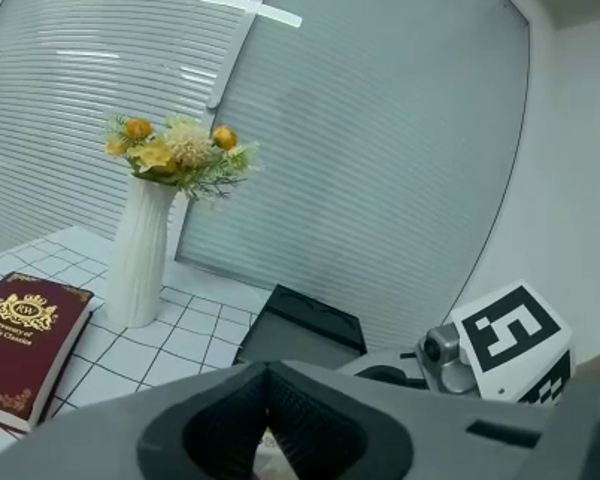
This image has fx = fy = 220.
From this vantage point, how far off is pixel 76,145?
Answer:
Around 44.2 cm.
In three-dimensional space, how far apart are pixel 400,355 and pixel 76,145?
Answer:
Around 86.7 cm.
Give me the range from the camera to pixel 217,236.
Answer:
Around 61.0 cm.
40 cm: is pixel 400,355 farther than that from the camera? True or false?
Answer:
False.
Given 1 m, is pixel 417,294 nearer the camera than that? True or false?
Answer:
True.
